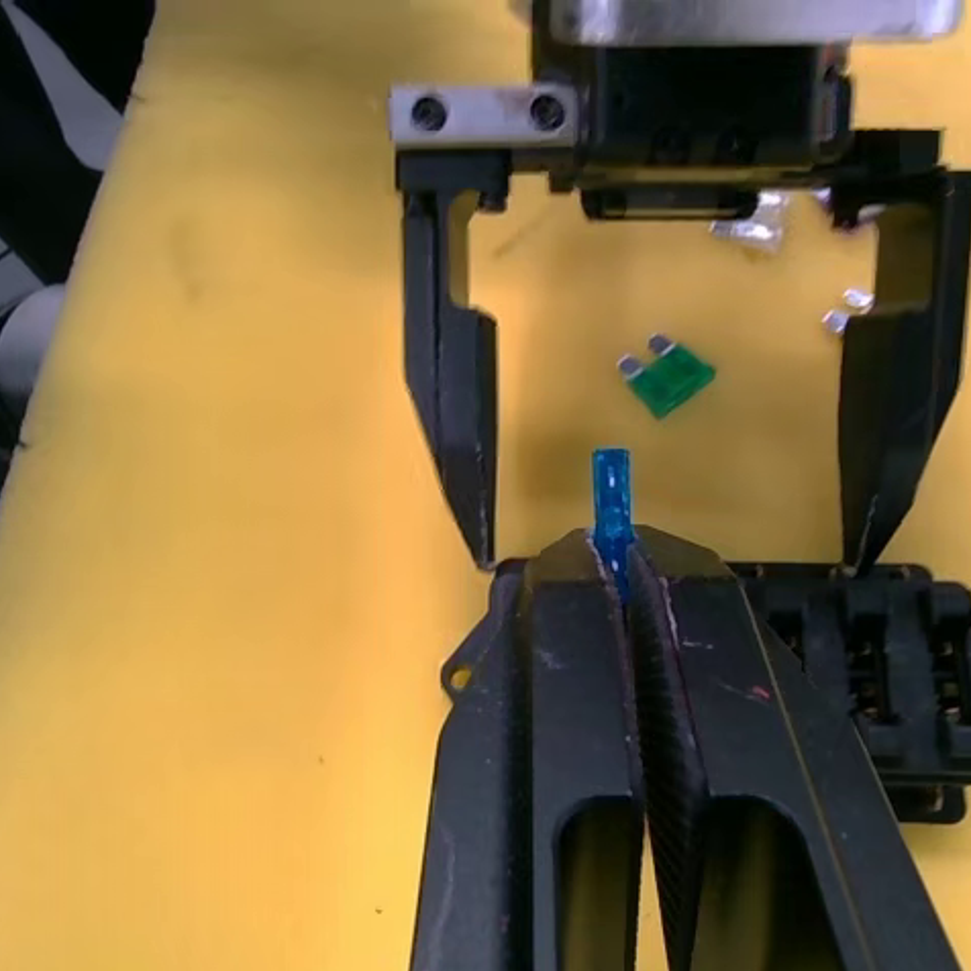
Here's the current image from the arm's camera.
Query: Depth reading at the green fuse at (x=666, y=382)?
A: 4.8 in B: 19.8 in C: 12.3 in D: 7.7 in
Result: D: 7.7 in
Query: Teleop here, how wide is the green fuse at (x=666, y=382) so I can set the jaws?
Result: 0.7 in
Query: Looking at this photo, what's the depth of the blue fuse at (x=608, y=502)?
A: 4.0 in B: 5.6 in C: 7.9 in D: 2.9 in
Result: A: 4.0 in
